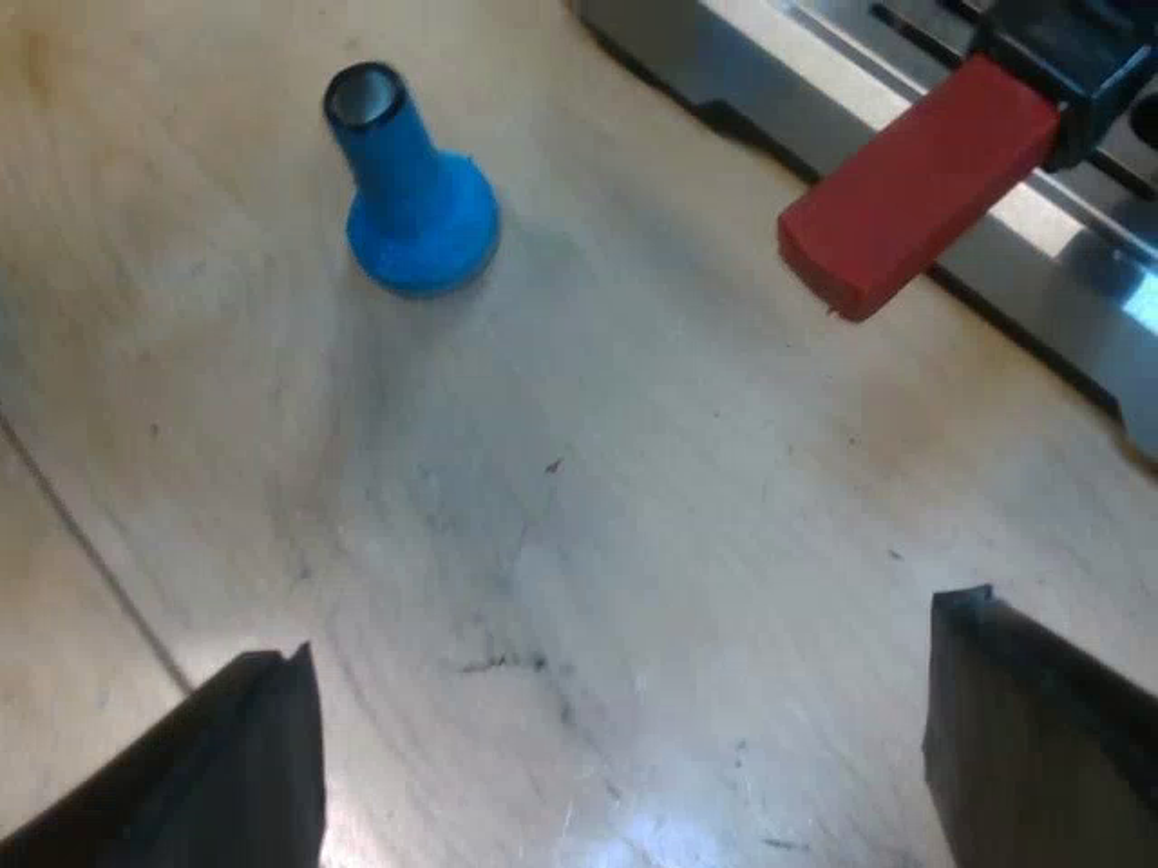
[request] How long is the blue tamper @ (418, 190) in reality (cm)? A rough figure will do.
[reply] Roughly 7 cm.
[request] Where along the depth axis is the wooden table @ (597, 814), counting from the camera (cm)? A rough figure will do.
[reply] Approximately 30 cm.
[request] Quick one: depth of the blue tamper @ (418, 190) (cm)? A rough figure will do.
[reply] Roughly 34 cm from the viewpoint.
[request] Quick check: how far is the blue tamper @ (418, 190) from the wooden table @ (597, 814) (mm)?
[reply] Close to 191 mm.
